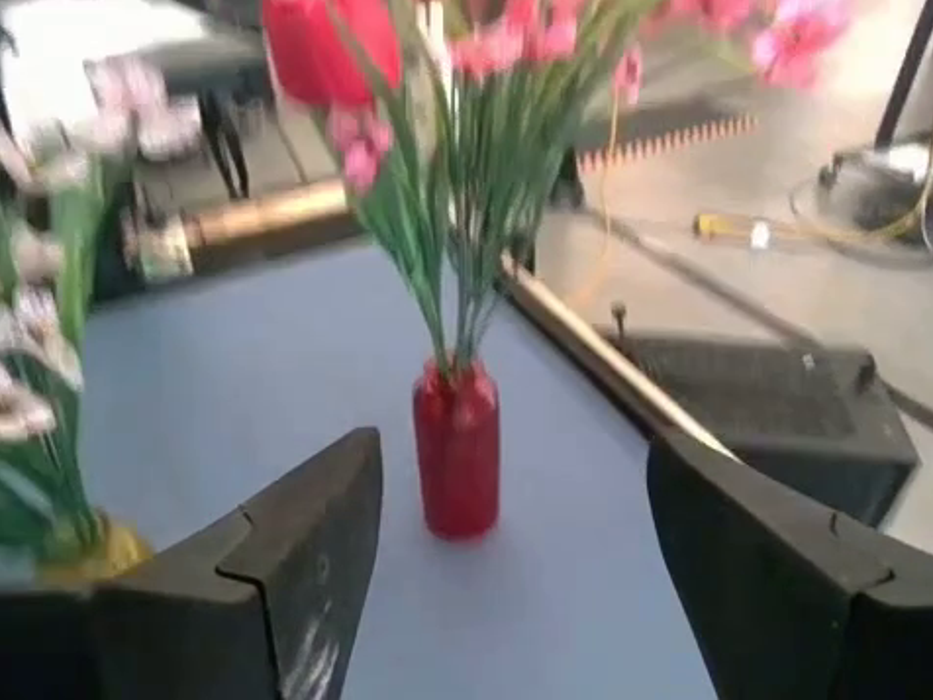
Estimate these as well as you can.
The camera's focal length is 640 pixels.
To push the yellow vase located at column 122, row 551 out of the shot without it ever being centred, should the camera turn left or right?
Right
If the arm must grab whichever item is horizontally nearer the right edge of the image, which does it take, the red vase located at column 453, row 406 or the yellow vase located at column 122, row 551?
The red vase
